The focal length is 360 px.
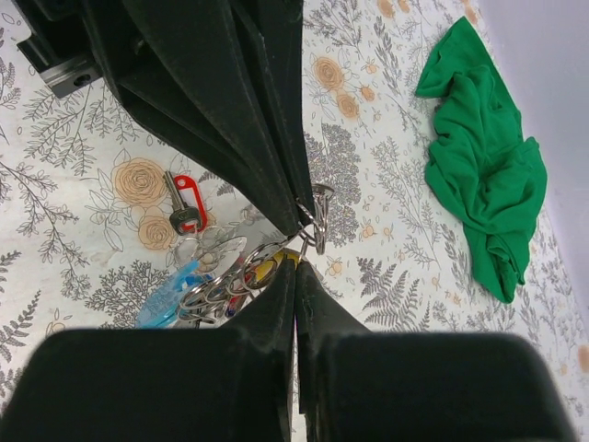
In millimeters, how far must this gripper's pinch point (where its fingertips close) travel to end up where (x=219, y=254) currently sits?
152

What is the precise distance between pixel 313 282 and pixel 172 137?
0.073 meters

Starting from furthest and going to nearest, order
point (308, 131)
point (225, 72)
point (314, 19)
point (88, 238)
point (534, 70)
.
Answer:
point (534, 70) > point (314, 19) > point (308, 131) > point (88, 238) > point (225, 72)

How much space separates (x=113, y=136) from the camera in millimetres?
272

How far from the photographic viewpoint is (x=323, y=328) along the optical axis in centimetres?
8.0

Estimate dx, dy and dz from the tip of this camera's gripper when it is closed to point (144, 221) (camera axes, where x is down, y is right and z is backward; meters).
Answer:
(-0.021, -0.115, -0.123)

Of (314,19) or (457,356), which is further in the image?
(314,19)

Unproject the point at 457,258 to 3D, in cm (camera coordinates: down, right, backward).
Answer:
(4.1, 19.8, -44.4)

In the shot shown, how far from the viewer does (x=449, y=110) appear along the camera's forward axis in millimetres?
442

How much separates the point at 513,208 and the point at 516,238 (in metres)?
0.042

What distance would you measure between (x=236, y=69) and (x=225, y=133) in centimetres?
1.7

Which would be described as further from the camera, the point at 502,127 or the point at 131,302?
the point at 502,127

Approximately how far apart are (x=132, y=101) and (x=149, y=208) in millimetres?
166

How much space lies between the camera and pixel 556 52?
21.10 inches

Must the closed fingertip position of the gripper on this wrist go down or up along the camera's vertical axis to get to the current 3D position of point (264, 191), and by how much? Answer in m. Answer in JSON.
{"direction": "up", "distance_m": 0.030}

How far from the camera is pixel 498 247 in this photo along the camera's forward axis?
17.29 inches

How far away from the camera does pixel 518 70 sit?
0.582m

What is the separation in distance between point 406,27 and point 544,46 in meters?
0.242

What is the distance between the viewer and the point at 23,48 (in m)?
0.110

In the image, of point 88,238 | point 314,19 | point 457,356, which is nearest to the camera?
point 457,356

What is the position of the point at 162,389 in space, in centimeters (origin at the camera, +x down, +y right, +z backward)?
(1.4, -1.2, -3.1)

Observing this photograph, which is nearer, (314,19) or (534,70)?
(314,19)

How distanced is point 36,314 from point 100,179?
100mm

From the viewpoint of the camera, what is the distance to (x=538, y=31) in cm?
54.8

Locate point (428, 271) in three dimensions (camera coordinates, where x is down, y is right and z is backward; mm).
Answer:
(53, 150, -414)

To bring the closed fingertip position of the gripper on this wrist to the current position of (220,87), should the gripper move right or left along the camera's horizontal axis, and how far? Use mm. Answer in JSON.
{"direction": "left", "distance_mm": 19}

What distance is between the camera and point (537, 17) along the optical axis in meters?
0.545
